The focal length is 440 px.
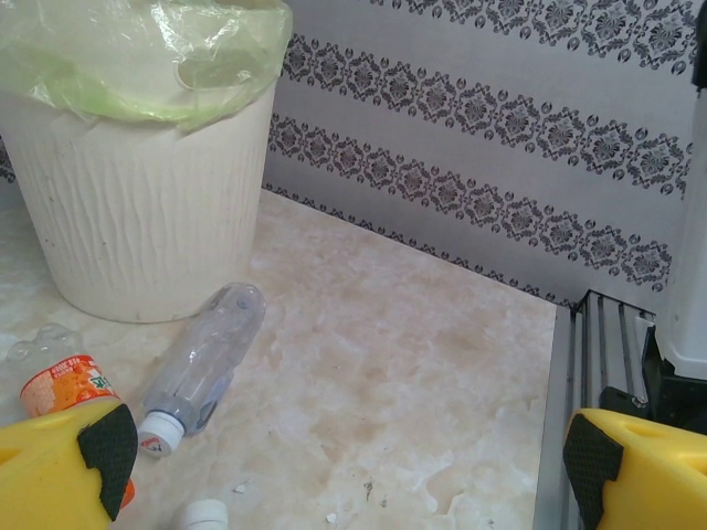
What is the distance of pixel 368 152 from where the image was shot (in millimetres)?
720

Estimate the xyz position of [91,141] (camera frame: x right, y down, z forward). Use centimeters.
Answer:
(-19.0, -9.5, 32.1)

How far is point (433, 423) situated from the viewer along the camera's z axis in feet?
1.348

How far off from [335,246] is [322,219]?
8.0cm

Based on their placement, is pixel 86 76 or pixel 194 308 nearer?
pixel 86 76

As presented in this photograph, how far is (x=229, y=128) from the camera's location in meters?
0.366

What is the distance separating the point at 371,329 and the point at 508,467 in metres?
0.198

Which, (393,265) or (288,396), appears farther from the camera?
(393,265)

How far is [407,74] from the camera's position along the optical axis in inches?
25.03

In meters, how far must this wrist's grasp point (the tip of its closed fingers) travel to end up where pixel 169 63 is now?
0.298

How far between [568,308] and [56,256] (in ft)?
2.260

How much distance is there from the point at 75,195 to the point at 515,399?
45.6 cm

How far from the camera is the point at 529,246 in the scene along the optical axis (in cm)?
66.9

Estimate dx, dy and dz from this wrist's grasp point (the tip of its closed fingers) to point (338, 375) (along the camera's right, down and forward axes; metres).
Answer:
(-0.008, 0.074, 0.345)

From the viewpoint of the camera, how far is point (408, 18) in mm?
601

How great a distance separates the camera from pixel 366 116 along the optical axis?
0.693 m

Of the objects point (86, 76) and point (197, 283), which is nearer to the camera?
point (86, 76)

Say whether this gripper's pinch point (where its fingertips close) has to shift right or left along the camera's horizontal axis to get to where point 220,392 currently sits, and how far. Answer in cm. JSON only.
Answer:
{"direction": "left", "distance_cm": 10.7}

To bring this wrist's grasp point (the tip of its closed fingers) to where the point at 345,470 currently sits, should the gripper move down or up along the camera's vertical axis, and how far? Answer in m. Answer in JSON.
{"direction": "down", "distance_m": 0.133}

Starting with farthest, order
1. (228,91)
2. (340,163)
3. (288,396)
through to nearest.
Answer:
(340,163) > (288,396) > (228,91)

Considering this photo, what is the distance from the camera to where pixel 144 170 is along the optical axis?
34.3 centimetres

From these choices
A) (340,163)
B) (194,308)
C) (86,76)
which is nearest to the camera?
(86,76)

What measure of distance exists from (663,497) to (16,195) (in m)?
0.715

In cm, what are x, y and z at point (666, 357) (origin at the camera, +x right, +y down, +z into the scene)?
(23.8, 6.6, 31.9)

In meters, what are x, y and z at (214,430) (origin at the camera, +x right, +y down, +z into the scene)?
(-0.111, 0.137, 0.367)

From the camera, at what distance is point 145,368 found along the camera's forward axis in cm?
40.7

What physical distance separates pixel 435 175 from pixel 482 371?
334 mm
